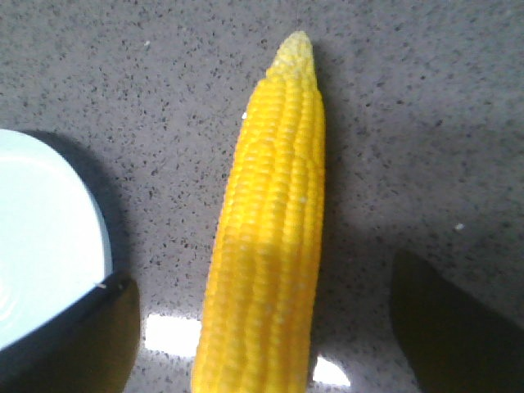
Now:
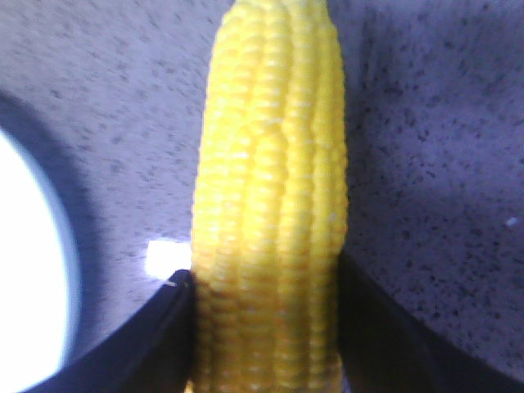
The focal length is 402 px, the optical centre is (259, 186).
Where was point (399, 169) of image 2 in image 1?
[371, 189]
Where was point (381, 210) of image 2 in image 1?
[358, 220]
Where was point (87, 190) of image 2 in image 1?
[127, 211]
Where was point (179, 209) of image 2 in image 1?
[199, 224]
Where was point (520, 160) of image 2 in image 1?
[459, 180]
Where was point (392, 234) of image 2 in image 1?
[368, 239]
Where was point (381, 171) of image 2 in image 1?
[357, 191]
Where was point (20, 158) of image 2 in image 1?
[82, 180]
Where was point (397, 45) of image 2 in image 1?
[365, 102]
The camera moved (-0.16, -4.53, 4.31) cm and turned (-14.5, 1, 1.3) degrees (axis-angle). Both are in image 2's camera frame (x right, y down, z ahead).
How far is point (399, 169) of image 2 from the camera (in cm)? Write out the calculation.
Match in image 1: (371, 189)
Lens distortion: small
Without the rotation = (371, 189) rotated by (14.5, -1, -1.3) degrees = (366, 83)
Shift in y = 83 - 169 = -86 px
Pixels from centre = 83 - 186 = -103 px
Depth = (focal length × move down - pixels from centre × move ahead) / shift = (402 × (-4.53) - (-103) × 4.31) / (-86) = (-1821.06 - (-443.93)) / (-86) = -1377.13 / (-86) = 16.0 cm
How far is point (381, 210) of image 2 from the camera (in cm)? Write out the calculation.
Match in image 1: (358, 220)
Lens distortion: small
Without the rotation = (358, 220) rotated by (14.5, -1, -1.3) degrees = (351, 115)
Shift in y = 115 - 210 = -95 px
Pixels from centre = 115 - 186 = -71 px
Depth = (focal length × move down - pixels from centre × move ahead) / shift = (402 × (-4.53) - (-71) × 4.31) / (-95) = (-1821.06 - (-306.01)) / (-95) = -1515.05 / (-95) = 15.9 cm
